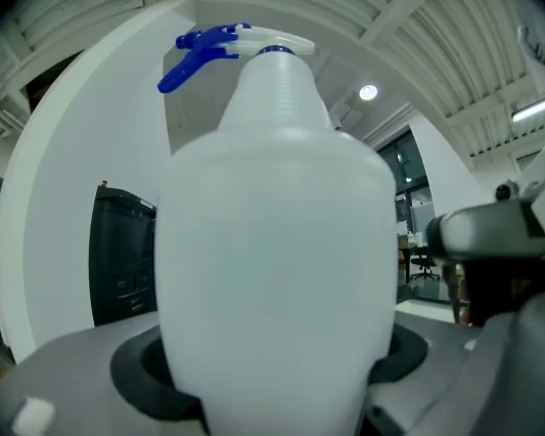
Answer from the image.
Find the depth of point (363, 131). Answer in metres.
Roughly 4.32 metres.

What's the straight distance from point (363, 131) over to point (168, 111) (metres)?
Roughly 6.20 metres.

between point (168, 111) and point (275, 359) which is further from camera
Point (168, 111).

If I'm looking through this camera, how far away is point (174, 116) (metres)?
Roughly 4.09 metres.

